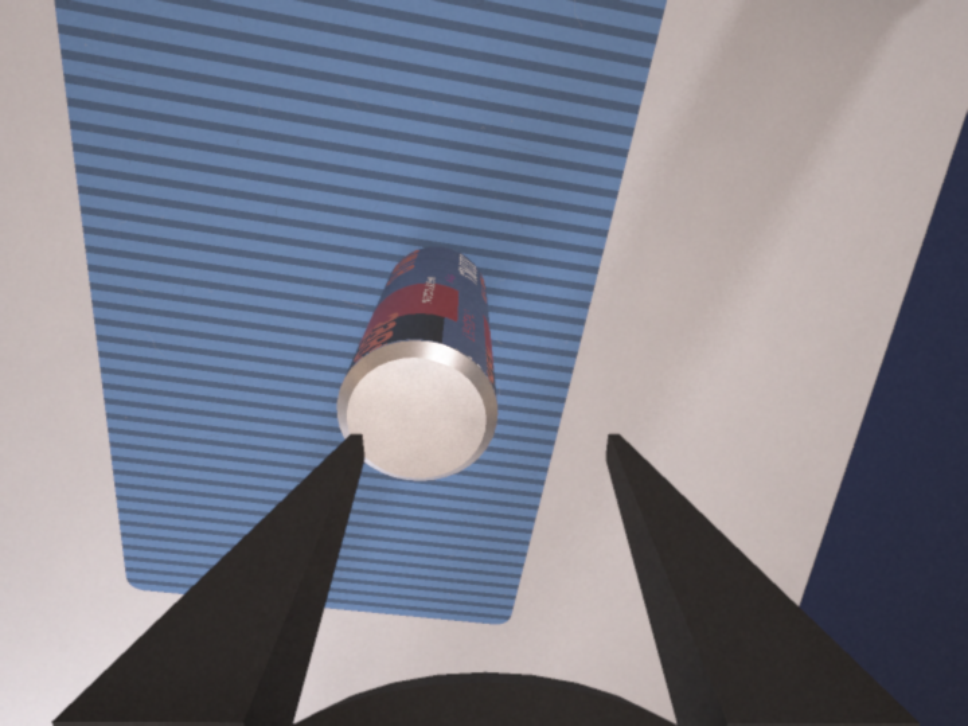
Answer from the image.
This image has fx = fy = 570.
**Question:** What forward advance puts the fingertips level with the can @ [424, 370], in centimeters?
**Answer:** ~3.2 cm.

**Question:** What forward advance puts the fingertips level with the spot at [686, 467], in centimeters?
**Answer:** ~16.6 cm.

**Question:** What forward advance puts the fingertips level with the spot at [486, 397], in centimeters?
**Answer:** ~3.4 cm.

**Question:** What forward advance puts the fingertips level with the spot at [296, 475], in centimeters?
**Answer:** ~15.9 cm.

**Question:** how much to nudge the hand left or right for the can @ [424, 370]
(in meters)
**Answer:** Left: 0.019 m.

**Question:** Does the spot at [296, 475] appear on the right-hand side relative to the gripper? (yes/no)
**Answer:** No.

